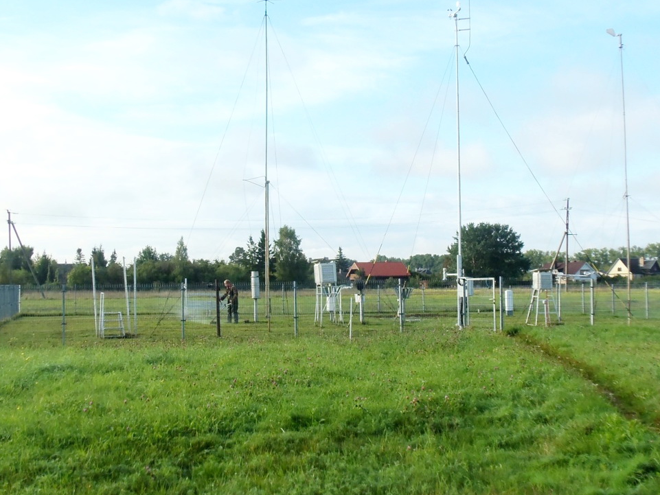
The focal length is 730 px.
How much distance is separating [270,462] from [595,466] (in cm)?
369

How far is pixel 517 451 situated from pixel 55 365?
27.9 feet

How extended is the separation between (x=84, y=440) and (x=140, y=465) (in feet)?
3.49

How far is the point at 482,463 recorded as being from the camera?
851cm

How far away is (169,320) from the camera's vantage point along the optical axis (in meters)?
32.4

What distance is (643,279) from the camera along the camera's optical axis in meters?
75.1

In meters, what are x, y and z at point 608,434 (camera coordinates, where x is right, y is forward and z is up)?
(3.44, 8.92, -2.31)

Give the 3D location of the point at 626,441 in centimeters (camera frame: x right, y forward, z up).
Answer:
(354, 860, -232)

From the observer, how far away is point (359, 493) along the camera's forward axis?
7.56 metres

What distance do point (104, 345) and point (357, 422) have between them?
39.2 feet

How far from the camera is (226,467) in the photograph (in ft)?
27.1

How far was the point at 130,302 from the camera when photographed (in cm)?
4347

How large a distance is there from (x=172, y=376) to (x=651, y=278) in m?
72.9

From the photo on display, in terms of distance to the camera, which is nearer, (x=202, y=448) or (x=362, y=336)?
(x=202, y=448)

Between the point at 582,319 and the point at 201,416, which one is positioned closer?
the point at 201,416

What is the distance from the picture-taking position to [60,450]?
28.0 ft

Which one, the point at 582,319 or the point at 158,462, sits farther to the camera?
the point at 582,319

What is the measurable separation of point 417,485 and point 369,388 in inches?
152

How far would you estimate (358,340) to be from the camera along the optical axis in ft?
64.6

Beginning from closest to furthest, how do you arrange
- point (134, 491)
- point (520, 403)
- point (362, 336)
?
1. point (134, 491)
2. point (520, 403)
3. point (362, 336)

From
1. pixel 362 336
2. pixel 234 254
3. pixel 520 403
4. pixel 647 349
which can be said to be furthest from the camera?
pixel 234 254

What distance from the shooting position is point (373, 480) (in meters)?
7.96

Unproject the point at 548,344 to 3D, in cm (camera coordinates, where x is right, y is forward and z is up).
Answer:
(569, 1883, -253)
